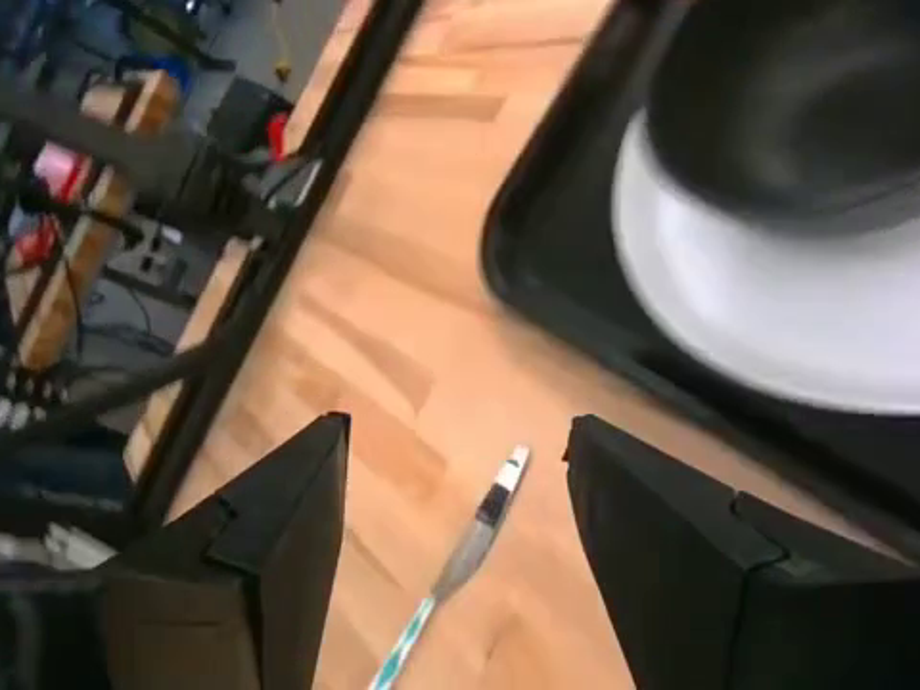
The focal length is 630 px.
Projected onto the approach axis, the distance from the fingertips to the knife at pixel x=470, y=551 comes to 21 cm.
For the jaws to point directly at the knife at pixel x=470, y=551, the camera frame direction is down.
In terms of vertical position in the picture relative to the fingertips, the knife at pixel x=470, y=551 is further down.
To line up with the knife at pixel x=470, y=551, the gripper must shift right.
